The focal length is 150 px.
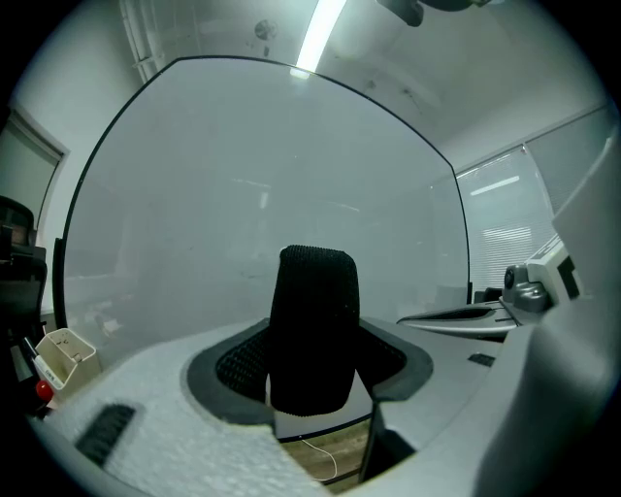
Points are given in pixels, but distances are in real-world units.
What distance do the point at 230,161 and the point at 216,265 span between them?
145 mm

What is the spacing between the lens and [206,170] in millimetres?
163

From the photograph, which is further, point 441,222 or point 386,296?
point 441,222

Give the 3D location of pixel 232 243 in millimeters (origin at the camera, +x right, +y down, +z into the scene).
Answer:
(-98, -6, 169)

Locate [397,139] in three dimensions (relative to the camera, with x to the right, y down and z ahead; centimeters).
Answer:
(24.3, -30.7, 32.2)

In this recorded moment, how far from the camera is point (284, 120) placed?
0.690 ft

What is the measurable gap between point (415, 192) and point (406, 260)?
0.186 meters

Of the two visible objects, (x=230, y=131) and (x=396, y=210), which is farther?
(x=396, y=210)

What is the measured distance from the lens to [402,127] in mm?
349

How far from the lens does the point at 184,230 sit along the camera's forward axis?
0.491ft

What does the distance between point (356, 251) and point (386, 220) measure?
3.87 inches

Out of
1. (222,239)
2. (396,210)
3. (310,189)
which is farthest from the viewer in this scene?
(396,210)

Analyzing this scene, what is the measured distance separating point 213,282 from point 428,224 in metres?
0.463

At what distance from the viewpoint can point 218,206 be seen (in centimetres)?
16.7

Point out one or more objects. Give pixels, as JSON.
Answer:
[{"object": "eraser", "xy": [312, 331]}]

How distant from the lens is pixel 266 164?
0.193 metres

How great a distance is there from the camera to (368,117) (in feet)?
0.955

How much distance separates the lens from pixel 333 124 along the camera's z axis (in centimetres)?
24.6
